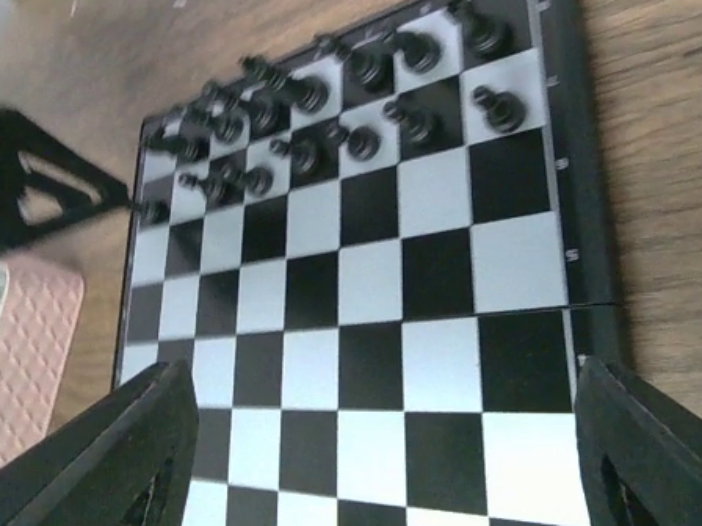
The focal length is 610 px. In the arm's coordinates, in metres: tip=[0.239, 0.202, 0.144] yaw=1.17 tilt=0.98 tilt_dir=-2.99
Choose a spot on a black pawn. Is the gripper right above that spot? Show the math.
Black pawn: at (505, 110)
Where the gripper would land: (643, 401)
Gap right in the image ~ -0.026 m
Gap up in the image ~ 0.099 m
Image right, in the arm's axes = (cos(yaw), sin(yaw)) = (cos(1.17), sin(1.17)) = (0.390, 0.921)
Image up, in the arm's axes = (-sin(yaw), cos(yaw)) = (-0.921, 0.390)
Move = gap right * image right + gap up * image up = -0.026 * (0.390, 0.921) + 0.099 * (-0.921, 0.390) = (-0.101, 0.015) m
Target = tip + move = (0.239, 0.202) + (-0.101, 0.015) = (0.138, 0.217) m
Distance to move = sqrt((-0.101)**2 + 0.015**2) = 0.102 m
Lined up (within 0.02 m)? 0.102 >= 0.02, so no
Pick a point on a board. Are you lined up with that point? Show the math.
Board: at (383, 320)
Where the gripper would land: (643, 401)
Gap right in the image ~ -0.088 m
Gap up in the image ~ 0.030 m
Image right, in the arm's axes = (cos(yaw), sin(yaw)) = (cos(1.17), sin(1.17)) = (0.390, 0.921)
Image up, in the arm's axes = (-sin(yaw), cos(yaw)) = (-0.921, 0.390)
Move = gap right * image right + gap up * image up = -0.088 * (0.390, 0.921) + 0.030 * (-0.921, 0.390) = (-0.062, -0.069) m
Target = tip + move = (0.239, 0.202) + (-0.062, -0.069) = (0.177, 0.133) m
Distance to move = sqrt((-0.062)**2 + (-0.069)**2) = 0.093 m
Lined up (within 0.02 m)? 0.093 >= 0.02, so no
